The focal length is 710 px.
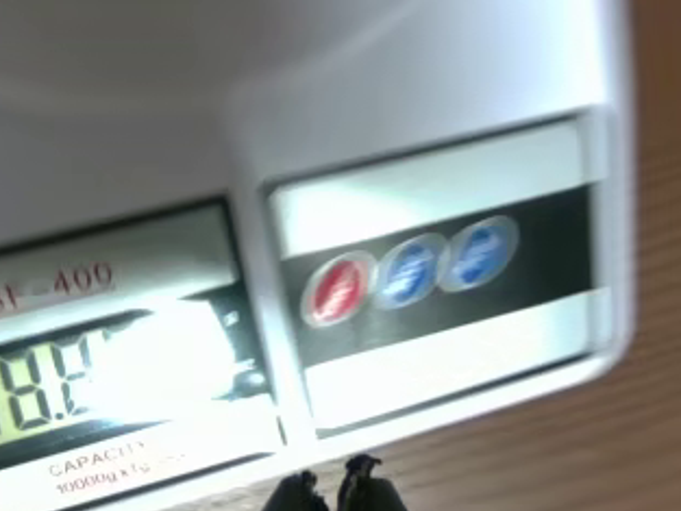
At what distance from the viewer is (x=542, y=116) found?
0.450ft

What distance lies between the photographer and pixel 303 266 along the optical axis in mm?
134

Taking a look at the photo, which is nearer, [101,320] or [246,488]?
[101,320]

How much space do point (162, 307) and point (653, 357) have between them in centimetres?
12.5

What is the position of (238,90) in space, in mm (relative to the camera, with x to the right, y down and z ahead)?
(-16, -26, 110)

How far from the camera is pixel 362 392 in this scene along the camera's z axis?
0.146m

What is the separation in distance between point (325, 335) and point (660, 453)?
4.20 inches

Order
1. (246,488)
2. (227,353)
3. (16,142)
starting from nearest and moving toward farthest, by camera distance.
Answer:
(16,142)
(227,353)
(246,488)

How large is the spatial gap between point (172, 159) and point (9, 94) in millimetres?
28

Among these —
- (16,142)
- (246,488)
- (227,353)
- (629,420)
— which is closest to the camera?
(16,142)

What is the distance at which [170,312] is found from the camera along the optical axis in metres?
0.130

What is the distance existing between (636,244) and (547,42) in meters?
0.063

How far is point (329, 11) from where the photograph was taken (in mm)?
114

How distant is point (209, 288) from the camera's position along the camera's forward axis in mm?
130

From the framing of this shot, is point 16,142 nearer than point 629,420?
Yes

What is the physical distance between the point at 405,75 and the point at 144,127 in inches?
1.85

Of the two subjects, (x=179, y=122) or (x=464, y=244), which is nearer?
(x=179, y=122)

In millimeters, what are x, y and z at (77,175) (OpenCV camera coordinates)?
(-44, -13, 119)

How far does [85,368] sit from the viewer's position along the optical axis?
0.129 meters

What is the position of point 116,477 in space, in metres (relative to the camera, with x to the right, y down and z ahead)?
(-0.044, 0.043, 0.137)

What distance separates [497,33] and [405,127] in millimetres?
24

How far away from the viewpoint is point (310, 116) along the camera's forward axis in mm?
126

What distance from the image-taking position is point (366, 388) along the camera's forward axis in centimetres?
14.6
